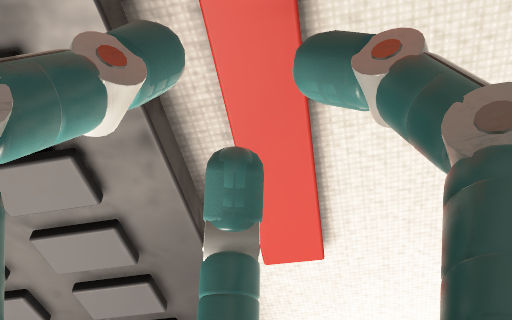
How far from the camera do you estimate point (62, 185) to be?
24.0cm

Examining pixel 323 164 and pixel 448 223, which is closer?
pixel 448 223

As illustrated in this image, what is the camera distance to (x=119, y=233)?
26.6 centimetres

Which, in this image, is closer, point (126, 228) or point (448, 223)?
point (448, 223)

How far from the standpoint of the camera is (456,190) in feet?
0.24

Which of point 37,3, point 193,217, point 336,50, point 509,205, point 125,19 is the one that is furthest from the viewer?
point 193,217

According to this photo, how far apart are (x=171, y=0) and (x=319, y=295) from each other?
245 millimetres

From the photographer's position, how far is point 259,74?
0.22 metres

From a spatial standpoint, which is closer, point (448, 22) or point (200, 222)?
point (448, 22)

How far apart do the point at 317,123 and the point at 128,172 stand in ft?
0.33

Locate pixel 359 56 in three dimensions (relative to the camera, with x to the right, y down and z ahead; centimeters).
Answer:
(2.3, -2.3, 10.7)

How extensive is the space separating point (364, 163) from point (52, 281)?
208mm

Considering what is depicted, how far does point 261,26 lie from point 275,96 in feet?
0.12

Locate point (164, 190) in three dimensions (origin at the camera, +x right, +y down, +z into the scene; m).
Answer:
(-0.048, 0.016, 0.254)

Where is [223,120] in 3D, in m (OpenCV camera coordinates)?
(-0.017, -0.021, 0.253)

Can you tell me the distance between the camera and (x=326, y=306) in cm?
37.4

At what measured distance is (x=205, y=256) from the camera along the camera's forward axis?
0.463 feet

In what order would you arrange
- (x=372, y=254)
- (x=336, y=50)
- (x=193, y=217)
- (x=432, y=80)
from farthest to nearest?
1. (x=372, y=254)
2. (x=193, y=217)
3. (x=336, y=50)
4. (x=432, y=80)

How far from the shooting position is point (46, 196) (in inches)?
9.64

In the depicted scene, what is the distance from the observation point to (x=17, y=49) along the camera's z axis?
19.8 centimetres

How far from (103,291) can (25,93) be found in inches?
9.73

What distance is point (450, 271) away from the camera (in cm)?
6.6

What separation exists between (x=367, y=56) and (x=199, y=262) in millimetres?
216
